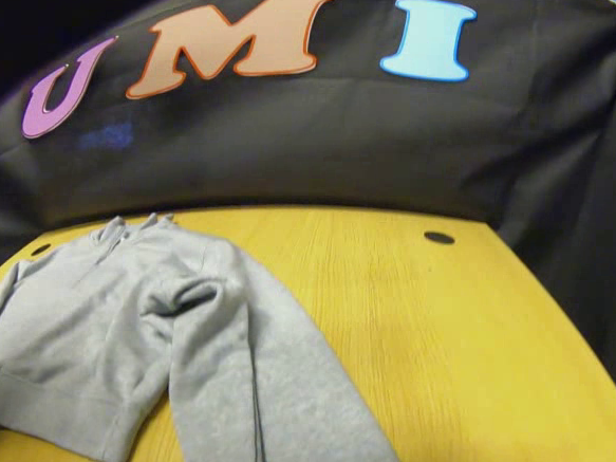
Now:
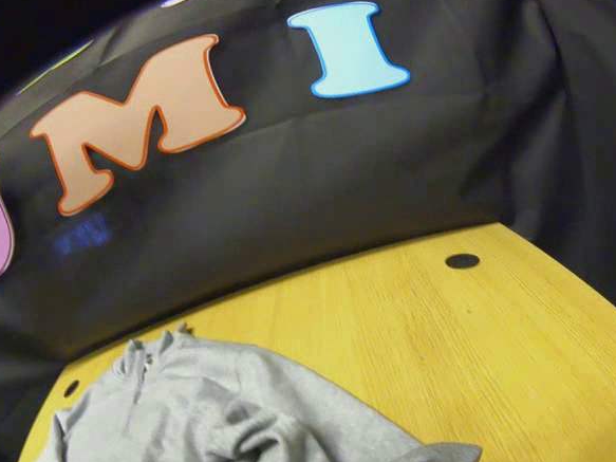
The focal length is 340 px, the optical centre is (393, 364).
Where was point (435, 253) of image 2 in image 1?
[418, 225]
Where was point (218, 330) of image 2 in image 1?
[199, 227]
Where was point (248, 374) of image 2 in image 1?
[213, 257]
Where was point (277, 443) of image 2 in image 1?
[213, 299]
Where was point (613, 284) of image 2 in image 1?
[569, 312]
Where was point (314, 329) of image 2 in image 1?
[285, 247]
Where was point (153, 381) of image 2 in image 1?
[123, 249]
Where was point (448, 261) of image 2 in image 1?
[427, 234]
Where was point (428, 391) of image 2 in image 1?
[367, 310]
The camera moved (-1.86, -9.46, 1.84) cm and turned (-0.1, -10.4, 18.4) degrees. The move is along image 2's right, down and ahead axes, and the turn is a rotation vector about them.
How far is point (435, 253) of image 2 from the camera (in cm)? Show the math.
Match in image 1: (418, 225)
Lens distortion: too large to triangulate
Estimated depth: about 56.8 cm
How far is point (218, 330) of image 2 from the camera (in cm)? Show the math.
Match in image 1: (199, 227)
Lens distortion: too large to triangulate
Estimated depth: about 52.7 cm
